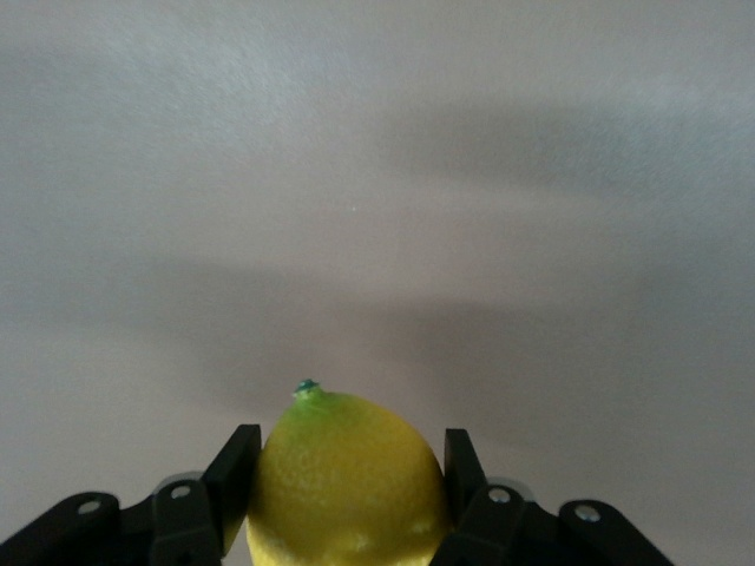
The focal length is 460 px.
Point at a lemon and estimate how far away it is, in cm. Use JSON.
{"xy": [347, 488], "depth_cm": 11.5}
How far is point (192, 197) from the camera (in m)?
0.230
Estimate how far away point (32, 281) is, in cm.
25.0
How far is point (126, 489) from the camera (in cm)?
29.5
